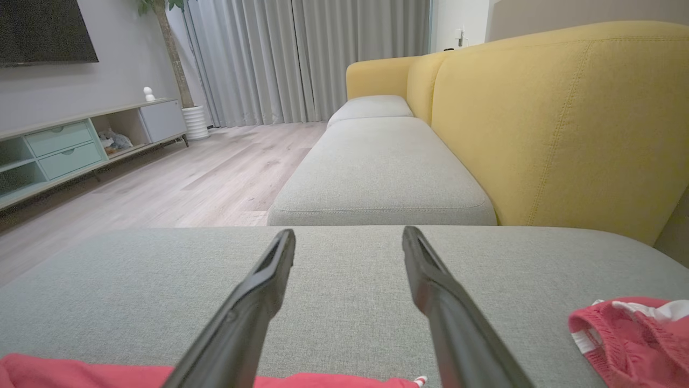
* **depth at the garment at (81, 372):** 22.6 cm.
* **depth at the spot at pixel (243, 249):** 42.9 cm.
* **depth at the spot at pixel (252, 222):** 128.9 cm.
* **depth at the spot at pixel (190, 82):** 333.0 cm.
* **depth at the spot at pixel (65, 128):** 167.0 cm.
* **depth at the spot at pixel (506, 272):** 33.6 cm.
